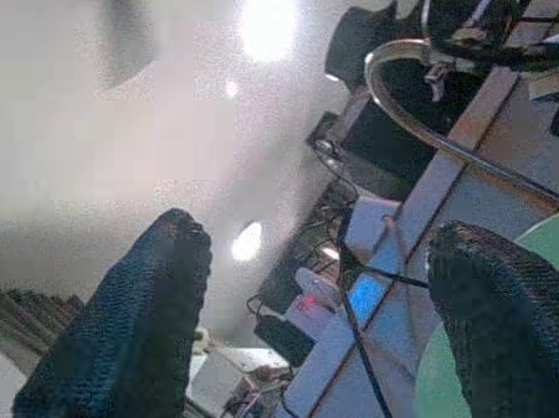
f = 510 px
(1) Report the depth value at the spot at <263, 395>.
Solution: Looks like 573 millimetres.
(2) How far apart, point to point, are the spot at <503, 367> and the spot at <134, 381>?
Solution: Around 53 millimetres, point to point.
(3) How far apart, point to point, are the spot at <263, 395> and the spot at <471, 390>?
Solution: Around 523 millimetres, point to point.
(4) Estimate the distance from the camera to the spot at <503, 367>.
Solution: That's 74 millimetres.
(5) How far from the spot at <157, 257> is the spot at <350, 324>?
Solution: Just about 531 millimetres.
